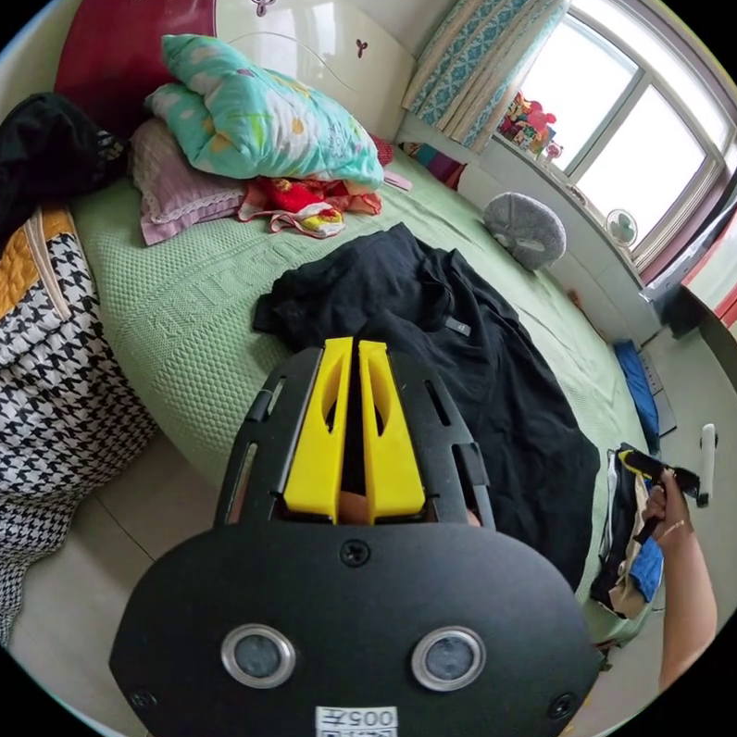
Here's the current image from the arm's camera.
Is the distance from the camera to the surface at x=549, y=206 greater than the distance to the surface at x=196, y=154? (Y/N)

Y.

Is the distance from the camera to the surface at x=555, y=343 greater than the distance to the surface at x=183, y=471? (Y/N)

Y.

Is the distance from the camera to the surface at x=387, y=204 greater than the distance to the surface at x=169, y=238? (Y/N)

Y.

